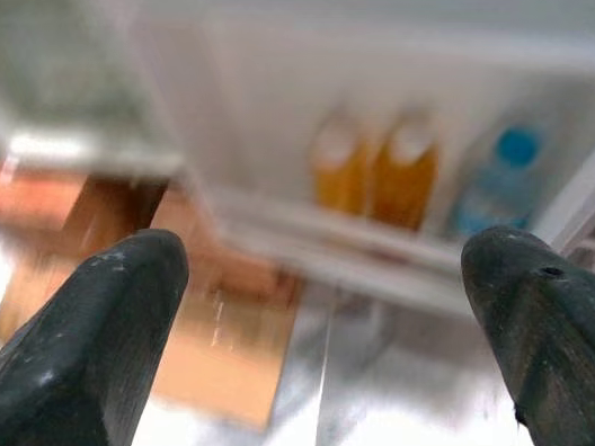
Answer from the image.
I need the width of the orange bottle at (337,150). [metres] Close to 0.055m.
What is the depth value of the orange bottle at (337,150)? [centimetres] Approximately 42.7cm.
